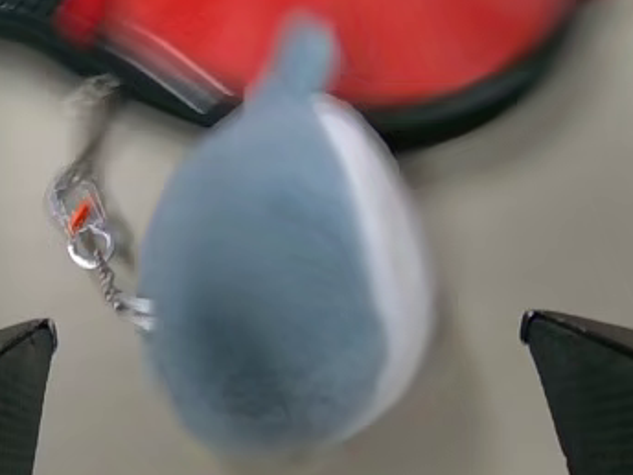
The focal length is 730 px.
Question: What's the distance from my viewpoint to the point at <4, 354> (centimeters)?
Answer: Around 8.1 cm.

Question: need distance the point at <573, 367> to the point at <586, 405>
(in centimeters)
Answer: Around 0.6 cm, point to point.

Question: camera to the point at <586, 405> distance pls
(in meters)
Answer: It's about 0.097 m away.

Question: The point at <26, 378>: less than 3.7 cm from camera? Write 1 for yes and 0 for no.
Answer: 0

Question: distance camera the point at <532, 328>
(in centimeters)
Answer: That's 11.5 cm.

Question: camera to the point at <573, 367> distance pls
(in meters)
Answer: 0.101 m, roughly.

